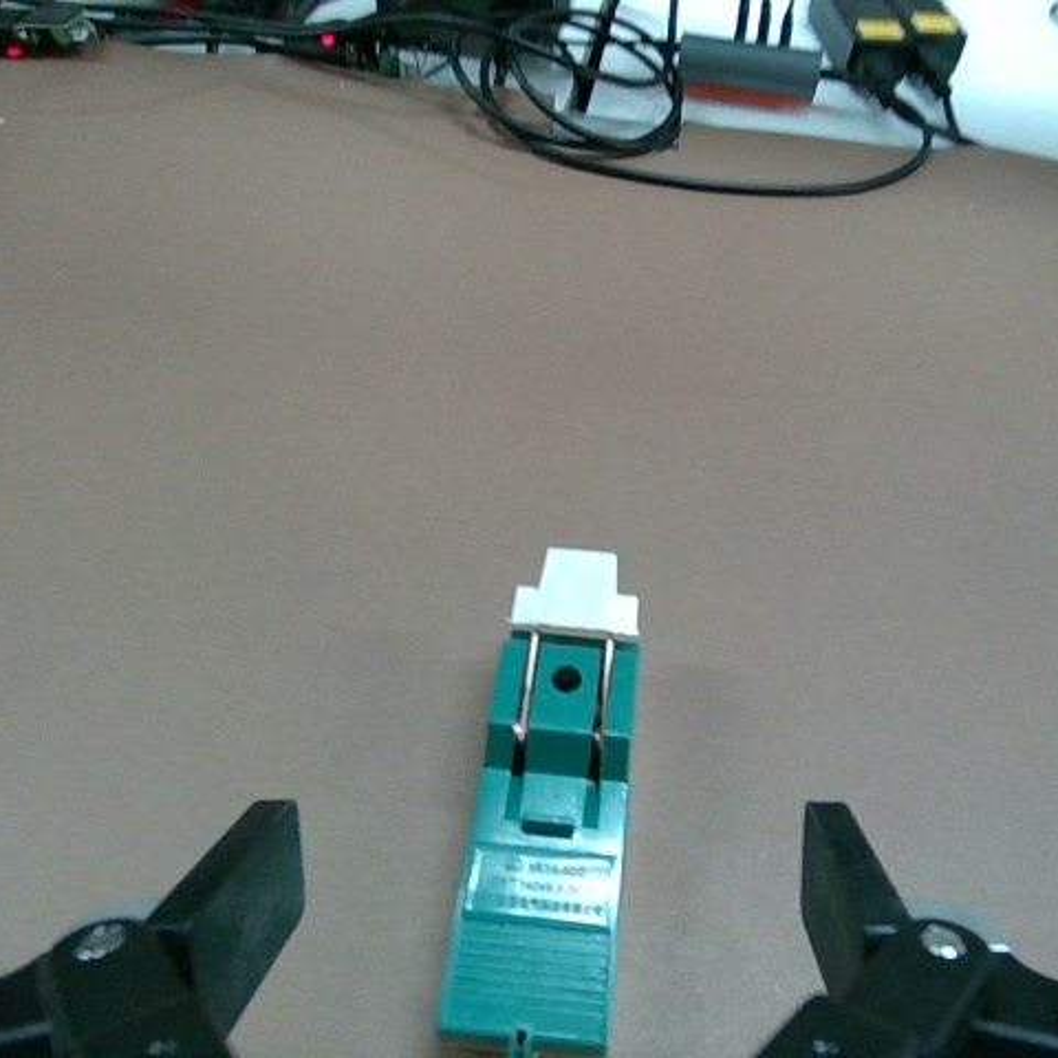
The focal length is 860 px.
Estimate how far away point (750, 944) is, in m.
0.25
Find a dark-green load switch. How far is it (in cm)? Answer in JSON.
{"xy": [532, 970], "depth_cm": 21.6}
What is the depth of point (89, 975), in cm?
9.8
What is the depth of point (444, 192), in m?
0.47
